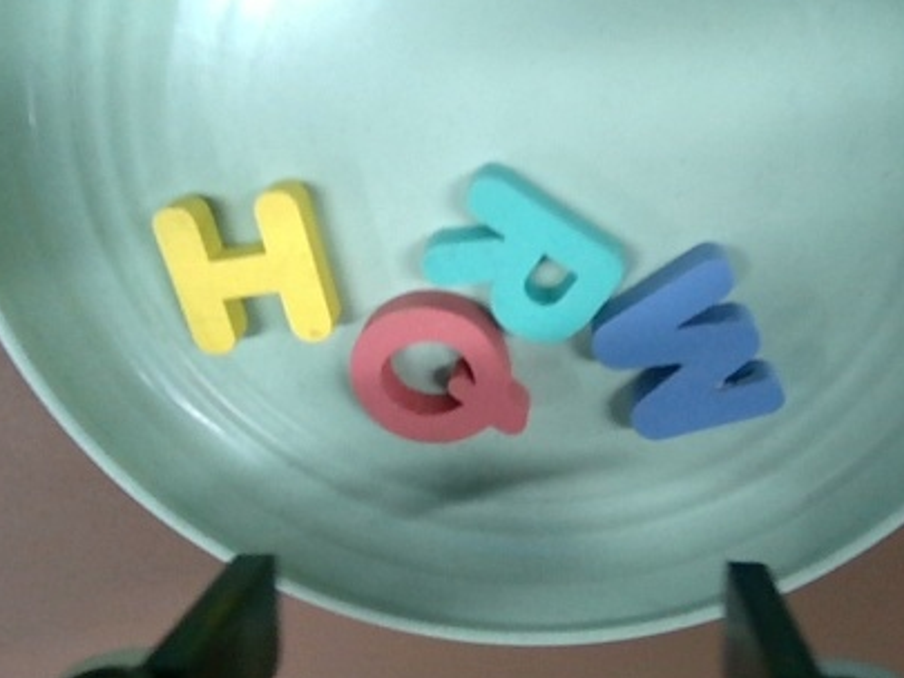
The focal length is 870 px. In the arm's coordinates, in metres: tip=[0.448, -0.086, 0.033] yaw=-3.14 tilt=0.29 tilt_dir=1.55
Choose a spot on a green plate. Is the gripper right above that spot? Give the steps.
Green plate: pixel (789, 5)
Spot straight below the gripper: (510, 516)
Gap right in the picture ≈ 0.053 m
Gap up in the picture ≈ 0.108 m
Picture right, in the arm's axes = (cos(yaw), sin(yaw)) = (cos(-3.14), sin(-3.14)) = (-1.000, -0.002)
Picture up, in the arm's axes = (-sin(yaw), cos(yaw)) = (0.002, -1.000)
Move = gap right × picture right + gap up × picture up = 0.053 × (-1.000, -0.002) + 0.108 × (0.002, -1.000) = (-0.053, -0.108) m
Target = tip + move = (0.448, -0.086) + (-0.053, -0.108) = (0.395, -0.194) m
Length of the move = √((-0.053)² + (-0.108)²) = 0.120 m
Lined up (within 0.02 m)? 0.120 ≥ 0.02, so no
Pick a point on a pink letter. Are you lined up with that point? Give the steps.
Pink letter: pixel (483, 395)
Spot straight below the gripper: (510, 516)
Gap right in the picture ≈ -0.005 m
Gap up in the picture ≈ 0.031 m
Picture right, in the arm's axes = (cos(yaw), sin(yaw)) = (cos(-3.14), sin(-3.14)) = (-1.000, -0.002)
Picture up, in the arm's axes = (-sin(yaw), cos(yaw)) = (0.002, -1.000)
Move = gap right × picture right + gap up × picture up = -0.005 × (-1.000, -0.002) + 0.031 × (0.002, -1.000) = (0.005, -0.031) m
Target = tip + move = (0.448, -0.086) + (0.005, -0.031) = (0.453, -0.117) m
Length of the move = √(0.005² + (-0.031)²) = 0.031 m
Lined up (within 0.02 m)? 0.031 ≥ 0.02, so no
